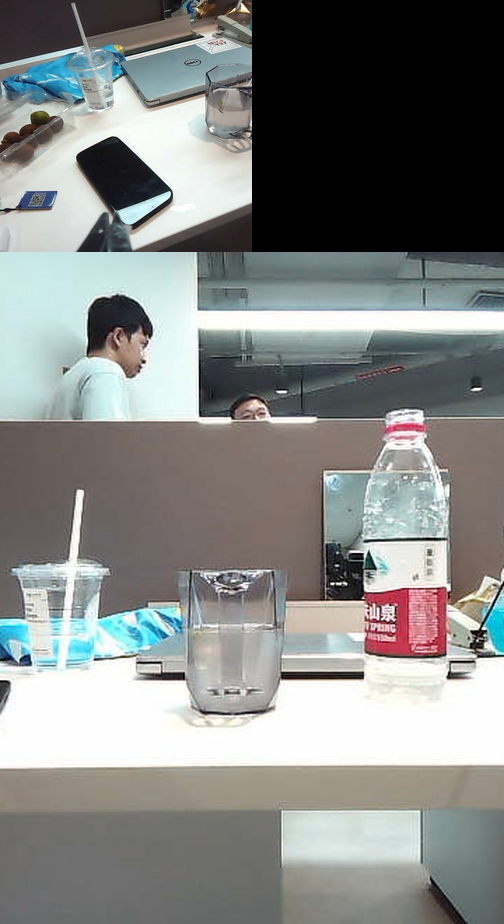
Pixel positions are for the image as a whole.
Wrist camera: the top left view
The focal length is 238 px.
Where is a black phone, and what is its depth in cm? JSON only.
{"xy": [124, 179], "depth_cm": 34.5}
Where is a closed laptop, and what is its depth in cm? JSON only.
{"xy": [192, 65], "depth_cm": 58.6}
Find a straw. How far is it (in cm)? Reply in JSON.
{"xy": [81, 30], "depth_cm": 47.9}
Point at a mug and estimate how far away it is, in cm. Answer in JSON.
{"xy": [234, 102], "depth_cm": 34.4}
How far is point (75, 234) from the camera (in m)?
0.297
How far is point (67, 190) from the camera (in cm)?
35.4
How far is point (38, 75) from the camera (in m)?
0.602
